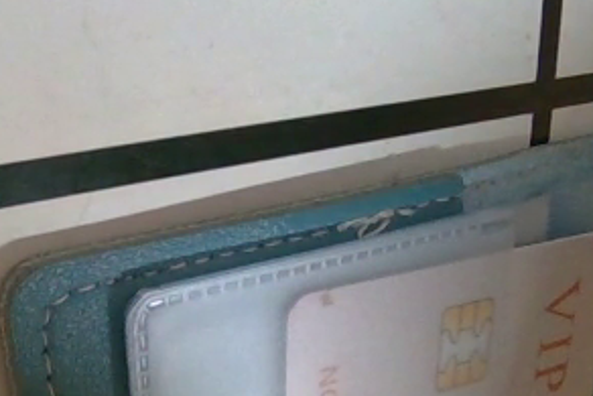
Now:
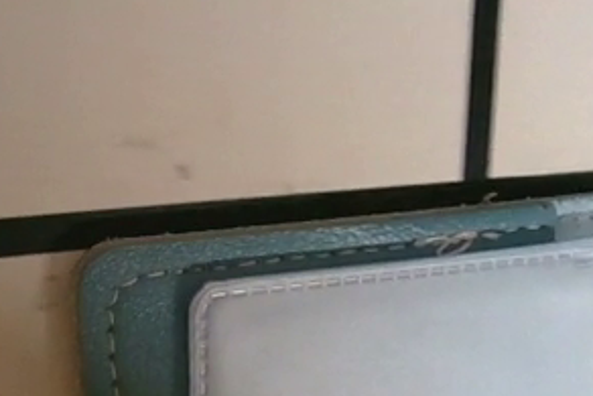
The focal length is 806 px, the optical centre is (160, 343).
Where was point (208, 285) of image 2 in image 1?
moved
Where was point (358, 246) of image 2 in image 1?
moved
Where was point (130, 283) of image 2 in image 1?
moved
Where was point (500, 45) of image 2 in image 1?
out of view
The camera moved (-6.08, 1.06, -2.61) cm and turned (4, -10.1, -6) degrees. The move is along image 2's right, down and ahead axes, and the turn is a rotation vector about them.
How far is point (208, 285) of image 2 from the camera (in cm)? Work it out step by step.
Same point in image 1: it moved, so can't triangulate
Estimated depth ~ 8.4 cm
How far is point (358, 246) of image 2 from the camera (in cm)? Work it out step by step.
Same point in image 1: it moved, so can't triangulate
Estimated depth ~ 9.0 cm
